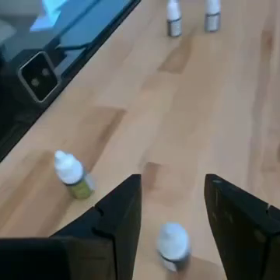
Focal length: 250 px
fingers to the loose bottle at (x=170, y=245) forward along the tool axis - 10 millimeters
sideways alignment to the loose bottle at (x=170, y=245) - Left by 1 millimeter
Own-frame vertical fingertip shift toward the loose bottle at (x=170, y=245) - Down
